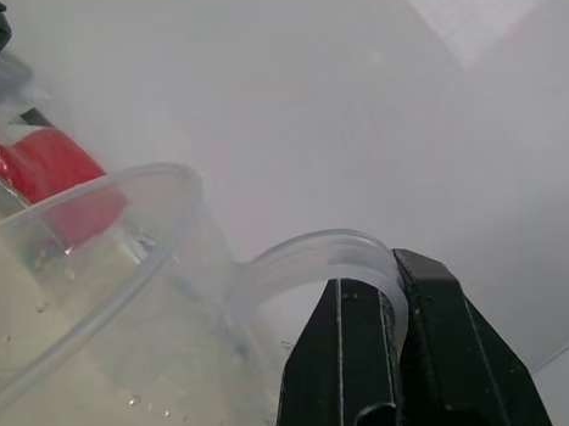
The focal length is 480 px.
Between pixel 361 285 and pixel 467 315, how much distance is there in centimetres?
1.7

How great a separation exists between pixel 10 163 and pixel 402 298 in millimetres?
482

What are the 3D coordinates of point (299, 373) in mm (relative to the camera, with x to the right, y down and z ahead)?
(2, 22, 64)

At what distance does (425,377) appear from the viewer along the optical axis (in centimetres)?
6.3

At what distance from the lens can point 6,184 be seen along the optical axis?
44.8 centimetres

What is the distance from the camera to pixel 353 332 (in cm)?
6.7

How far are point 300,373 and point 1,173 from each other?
47.5 cm

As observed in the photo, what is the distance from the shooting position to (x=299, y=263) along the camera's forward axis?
9.4cm

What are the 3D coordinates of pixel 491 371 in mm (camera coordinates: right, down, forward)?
(28, 21, 62)

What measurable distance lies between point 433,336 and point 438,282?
0.52 inches

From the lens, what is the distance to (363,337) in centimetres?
6.7

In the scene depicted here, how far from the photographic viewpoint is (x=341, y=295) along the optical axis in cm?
7.4

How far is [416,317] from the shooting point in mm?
71

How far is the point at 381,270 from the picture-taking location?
0.078m

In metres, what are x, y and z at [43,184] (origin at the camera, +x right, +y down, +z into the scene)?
(-0.227, -0.027, 0.464)

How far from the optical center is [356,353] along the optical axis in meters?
0.064
